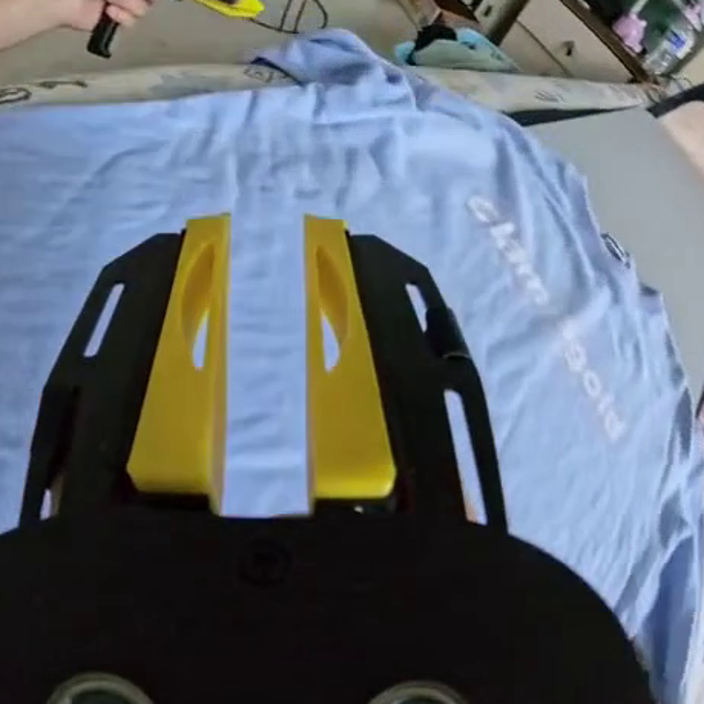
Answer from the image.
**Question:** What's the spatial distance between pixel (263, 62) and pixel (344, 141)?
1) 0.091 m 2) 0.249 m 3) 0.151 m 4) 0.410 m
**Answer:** 3)

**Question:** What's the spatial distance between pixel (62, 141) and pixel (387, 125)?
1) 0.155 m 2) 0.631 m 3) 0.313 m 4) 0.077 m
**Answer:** 3)

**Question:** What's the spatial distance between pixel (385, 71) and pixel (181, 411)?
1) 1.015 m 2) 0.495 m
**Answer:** 2)

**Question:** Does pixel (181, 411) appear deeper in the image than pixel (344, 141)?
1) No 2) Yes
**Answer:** 1)

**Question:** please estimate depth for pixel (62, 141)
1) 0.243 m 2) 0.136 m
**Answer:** 1)

